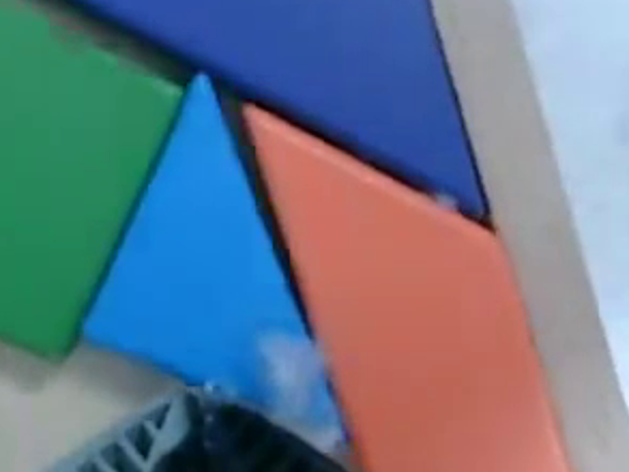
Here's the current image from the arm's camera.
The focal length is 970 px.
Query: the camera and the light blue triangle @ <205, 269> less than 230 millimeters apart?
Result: Yep.
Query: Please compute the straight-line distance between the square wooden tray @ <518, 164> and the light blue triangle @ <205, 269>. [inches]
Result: Approx. 1.5 inches.
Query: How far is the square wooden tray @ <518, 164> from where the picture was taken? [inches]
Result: Approx. 4.4 inches.
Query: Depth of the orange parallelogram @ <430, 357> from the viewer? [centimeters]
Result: Approx. 11.2 centimeters.
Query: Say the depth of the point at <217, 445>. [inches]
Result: Approx. 4.4 inches.
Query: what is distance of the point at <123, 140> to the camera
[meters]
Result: Approx. 0.106 meters.
